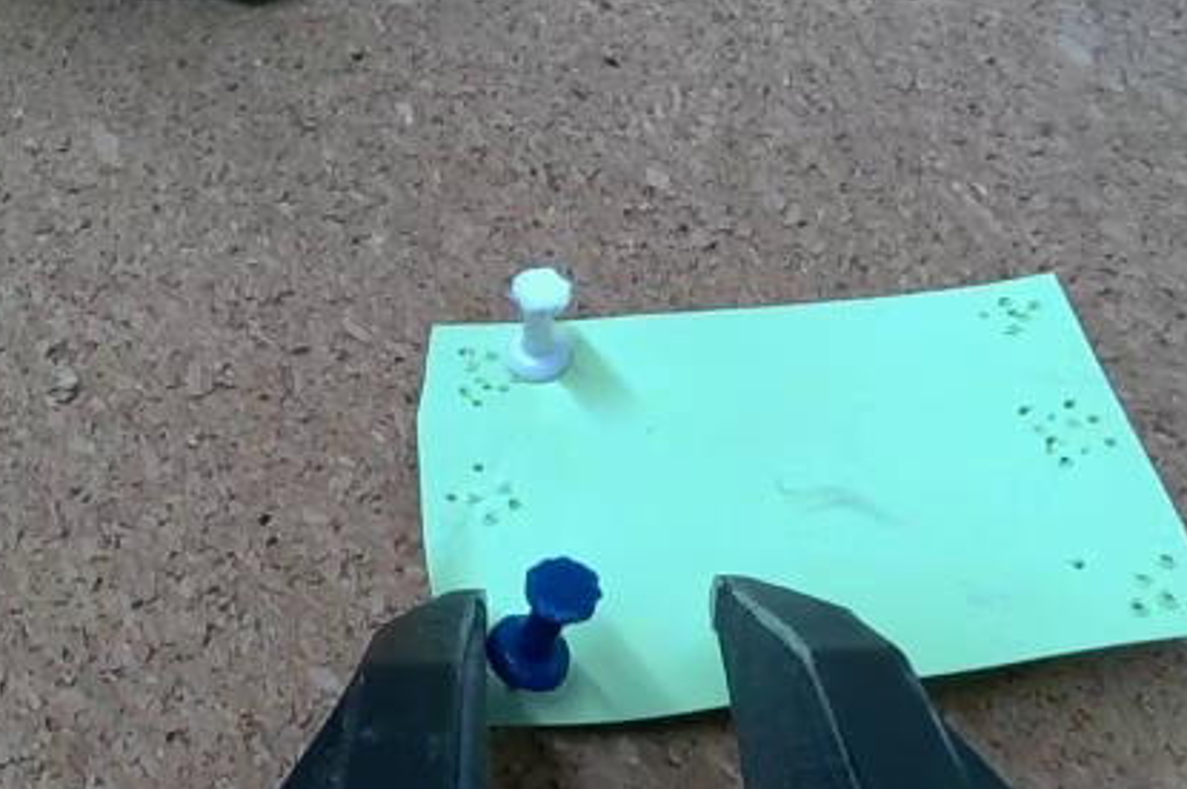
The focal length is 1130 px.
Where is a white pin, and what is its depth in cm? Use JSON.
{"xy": [544, 290], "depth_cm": 12.2}
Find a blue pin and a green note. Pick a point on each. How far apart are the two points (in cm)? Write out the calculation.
Blue pin: pixel (524, 647), depth ≈ 10.8 cm
Green note: pixel (925, 461), depth ≈ 12.3 cm
Difference across the image ≈ 4.8 cm
Depth difference = 12.3 - 10.8 = 1.5 cm
Straight-line distance = √(difference across the image² + depth difference²) = √(4.8² + 1.5²) = 5.0 cm
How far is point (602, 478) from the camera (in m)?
0.12
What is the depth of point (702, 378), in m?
0.13
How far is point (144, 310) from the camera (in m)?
0.14
